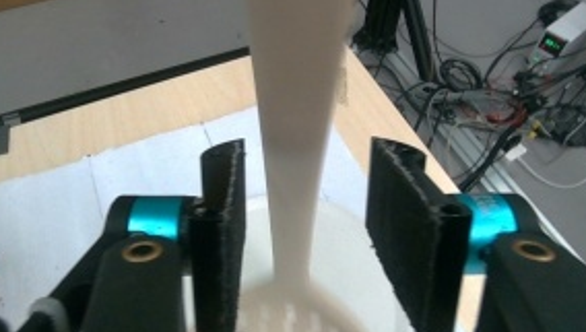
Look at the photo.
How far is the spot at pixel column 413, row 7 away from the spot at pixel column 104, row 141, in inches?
Roughly 42.3 inches.
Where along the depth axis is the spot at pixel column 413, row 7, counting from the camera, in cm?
Roughly 130.8 centimeters.
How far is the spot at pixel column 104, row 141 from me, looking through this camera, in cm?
Roughly 49.7 centimeters.
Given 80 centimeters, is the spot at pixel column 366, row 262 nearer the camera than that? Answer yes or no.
Yes.
